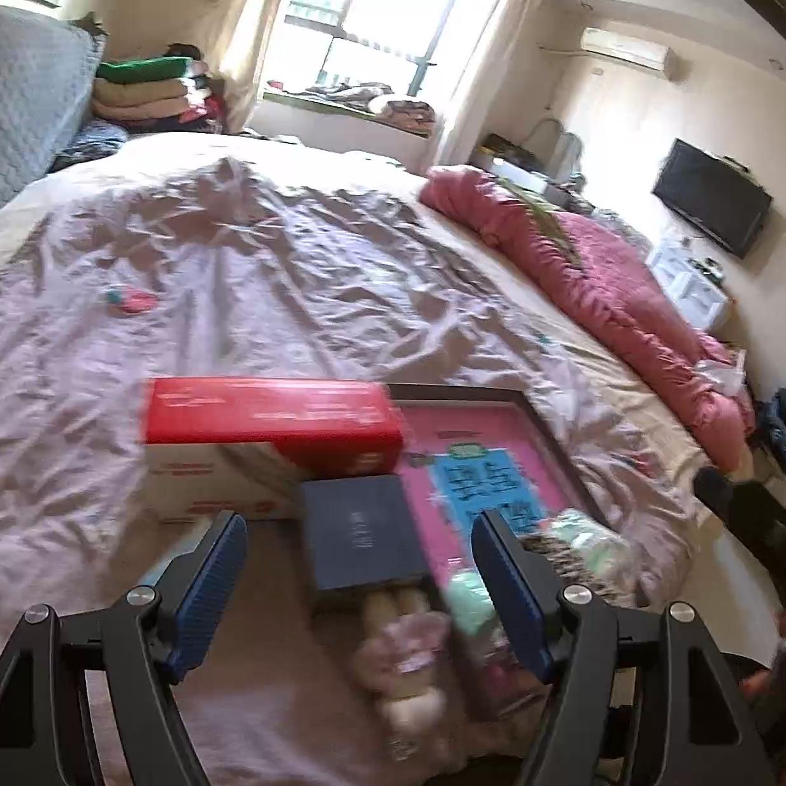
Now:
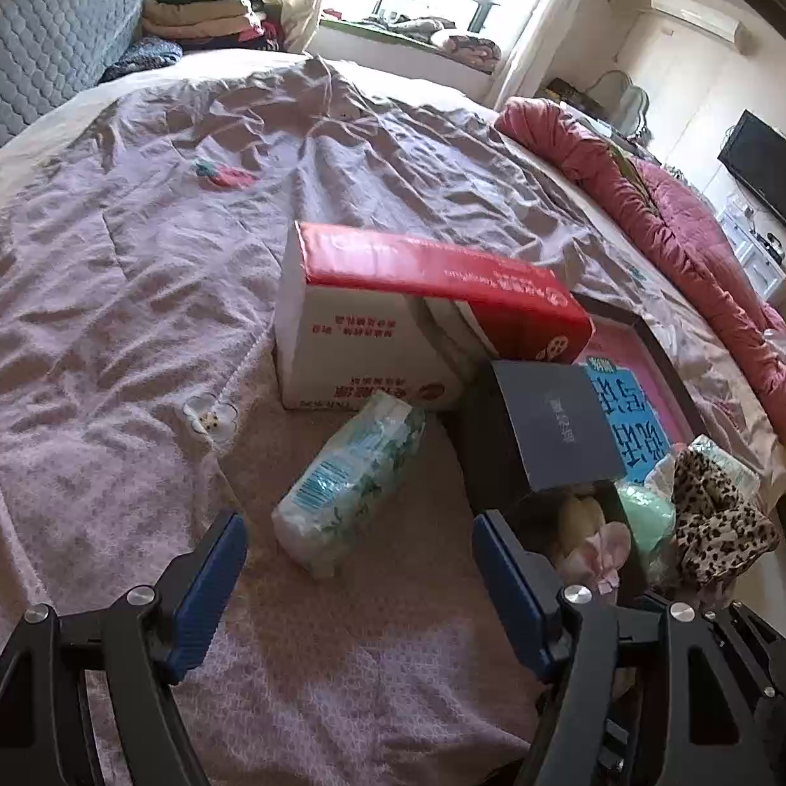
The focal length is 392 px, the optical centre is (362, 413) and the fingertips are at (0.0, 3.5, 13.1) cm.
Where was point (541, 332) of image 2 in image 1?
[348, 453]
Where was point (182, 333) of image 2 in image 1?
[85, 462]
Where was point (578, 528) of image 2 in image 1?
[376, 619]
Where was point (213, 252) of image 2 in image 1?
[112, 385]
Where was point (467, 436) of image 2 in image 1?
[301, 539]
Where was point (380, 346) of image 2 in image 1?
[205, 480]
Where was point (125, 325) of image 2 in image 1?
[45, 455]
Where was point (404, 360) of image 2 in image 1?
[231, 487]
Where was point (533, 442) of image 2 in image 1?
[326, 551]
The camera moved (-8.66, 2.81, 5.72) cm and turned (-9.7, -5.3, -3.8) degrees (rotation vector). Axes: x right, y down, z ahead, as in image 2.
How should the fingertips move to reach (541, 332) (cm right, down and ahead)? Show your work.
In image 1: (348, 453)
Lens distortion: too large to triangulate
Depth ≈ 20.0 cm
Right of the camera ≈ 10.0 cm
Down from the camera ≈ -4.5 cm
From the fingertips = (right, down, depth) - fingertips = (10.0, -4.5, 20.0) - (0.0, 3.5, 13.1) = (10.0, -8.0, 6.9) cm
Would closing now pinch that exact spot? no
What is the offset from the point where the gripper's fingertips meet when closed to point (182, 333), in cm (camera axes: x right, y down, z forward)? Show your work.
In image 1: (85, 462)
Lens distortion: too large to triangulate
Depth ≈ 21.2 cm
Right of the camera ≈ -10.7 cm
Down from the camera ≈ -4.7 cm
From the fingertips = (right, down, depth) - fingertips = (-10.7, -4.7, 21.2) - (0.0, 3.5, 13.1) = (-10.7, -8.2, 8.1) cm
Would closing now pinch that exact spot? no
